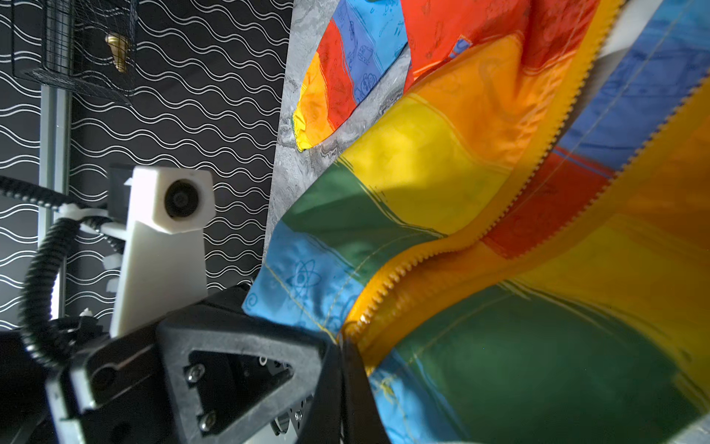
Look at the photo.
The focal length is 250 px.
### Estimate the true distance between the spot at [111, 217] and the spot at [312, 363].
12.2 cm

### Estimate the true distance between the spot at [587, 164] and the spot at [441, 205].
6.3 cm

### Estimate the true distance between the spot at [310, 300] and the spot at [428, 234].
6.8 cm

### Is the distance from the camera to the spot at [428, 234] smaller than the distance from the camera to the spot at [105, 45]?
yep

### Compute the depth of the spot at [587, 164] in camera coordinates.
11.1 cm

